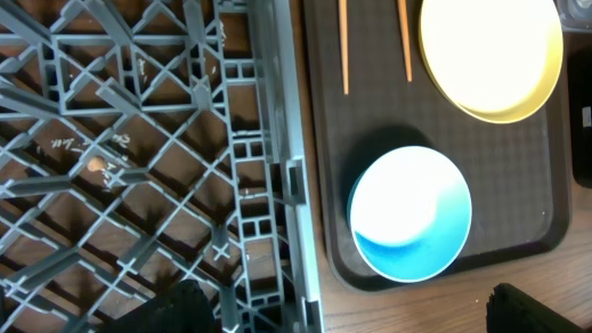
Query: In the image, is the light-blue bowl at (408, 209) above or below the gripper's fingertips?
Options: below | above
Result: above
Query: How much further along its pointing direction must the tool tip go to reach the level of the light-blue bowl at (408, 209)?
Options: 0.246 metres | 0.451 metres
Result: 0.246 metres
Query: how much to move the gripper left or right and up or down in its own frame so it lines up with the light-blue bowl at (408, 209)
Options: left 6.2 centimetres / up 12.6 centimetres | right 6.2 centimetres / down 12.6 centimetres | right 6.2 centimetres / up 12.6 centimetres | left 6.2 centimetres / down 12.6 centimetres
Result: right 6.2 centimetres / down 12.6 centimetres
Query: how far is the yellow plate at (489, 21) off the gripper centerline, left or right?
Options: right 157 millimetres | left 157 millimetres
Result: right 157 millimetres
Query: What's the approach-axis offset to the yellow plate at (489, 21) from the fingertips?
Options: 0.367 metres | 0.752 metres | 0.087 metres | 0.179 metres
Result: 0.367 metres
